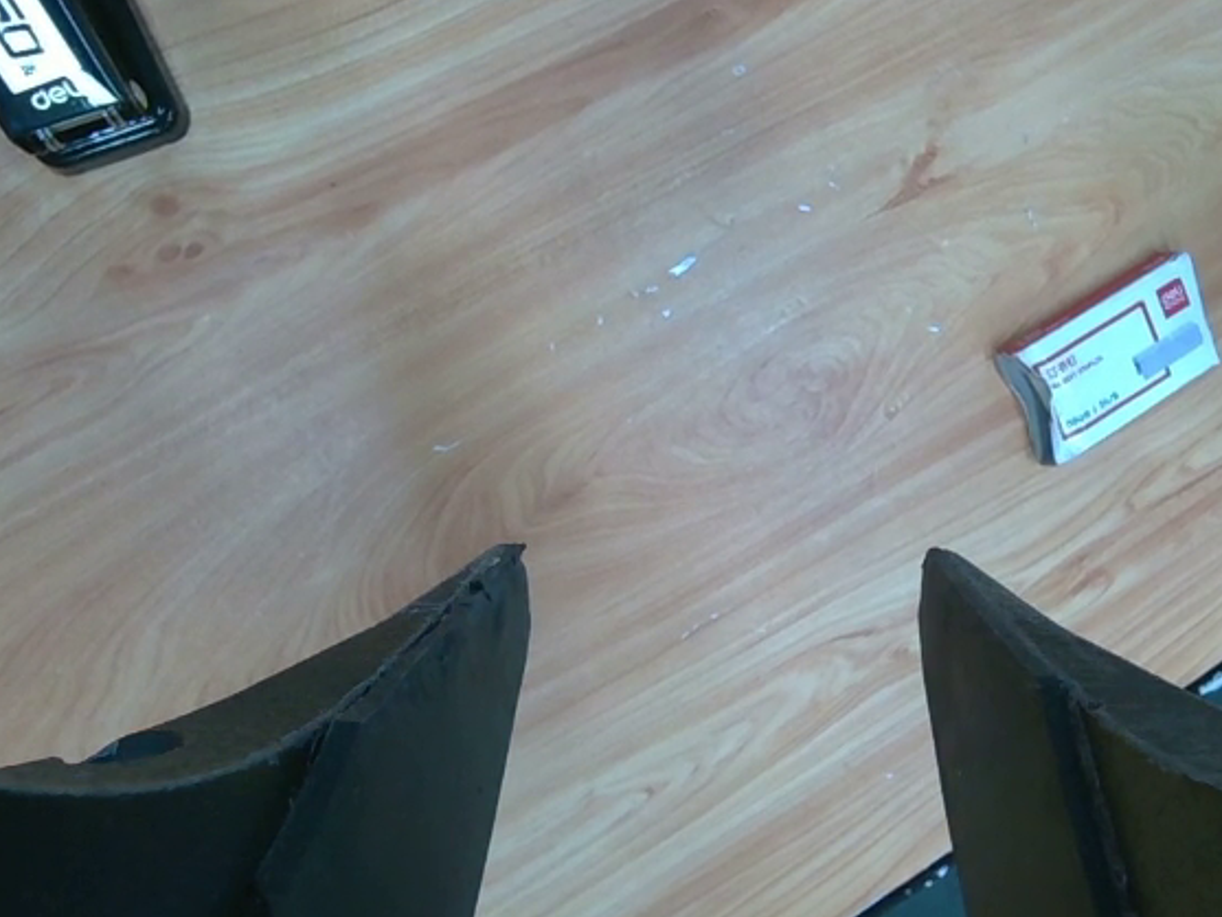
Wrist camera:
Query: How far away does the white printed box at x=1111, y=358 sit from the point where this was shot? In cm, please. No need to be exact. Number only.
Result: 29
